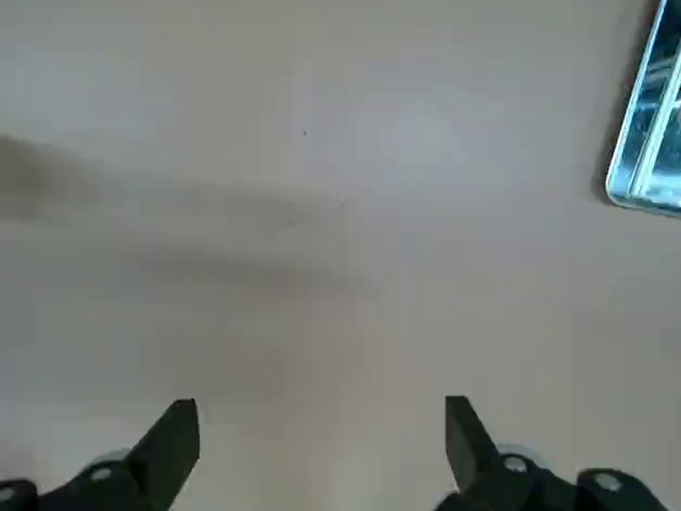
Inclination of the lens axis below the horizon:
79 deg
